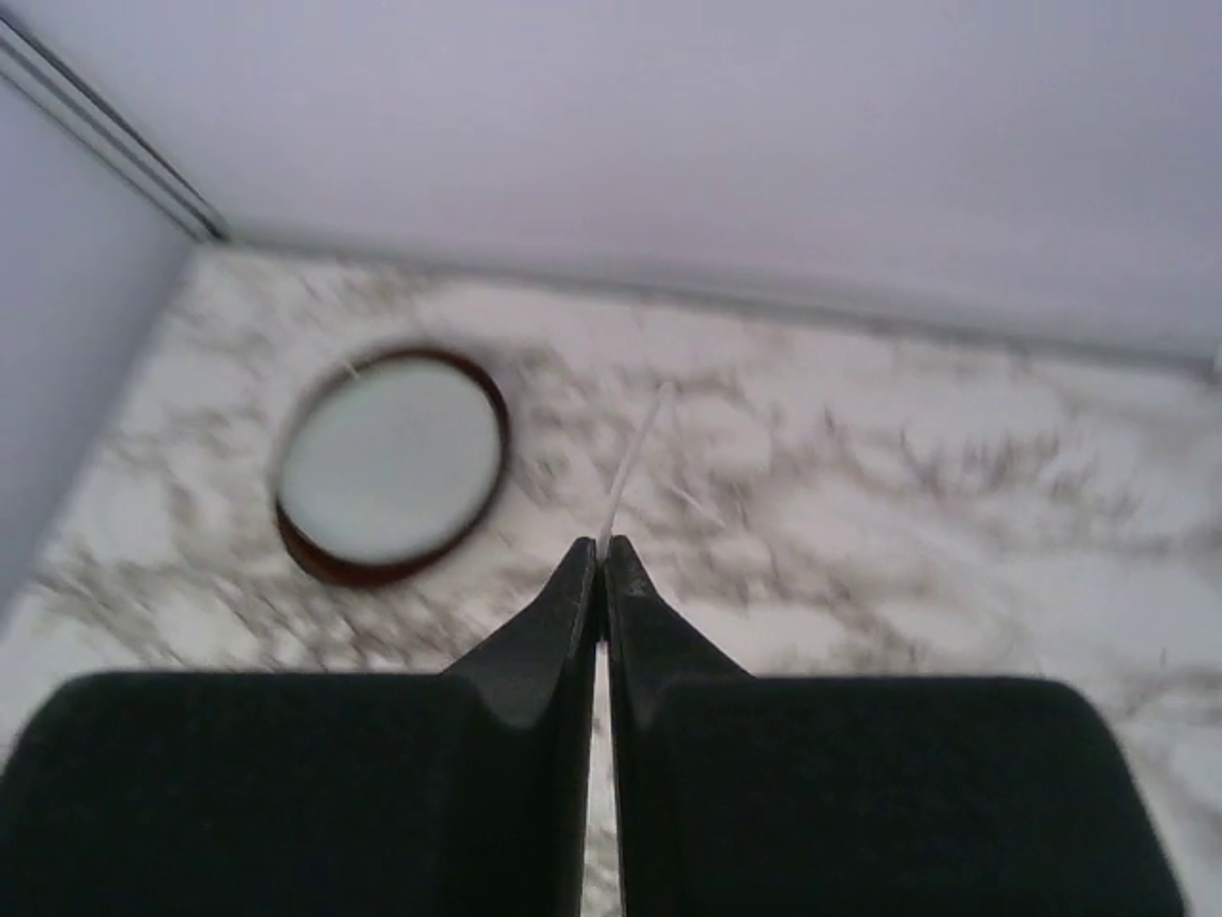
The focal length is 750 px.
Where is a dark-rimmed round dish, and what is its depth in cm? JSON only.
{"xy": [392, 459], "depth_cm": 58.1}
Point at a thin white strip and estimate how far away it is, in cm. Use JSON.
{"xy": [636, 444], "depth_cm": 55.8}
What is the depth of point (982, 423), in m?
0.500
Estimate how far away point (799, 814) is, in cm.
2.9
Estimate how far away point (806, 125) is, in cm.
44.8
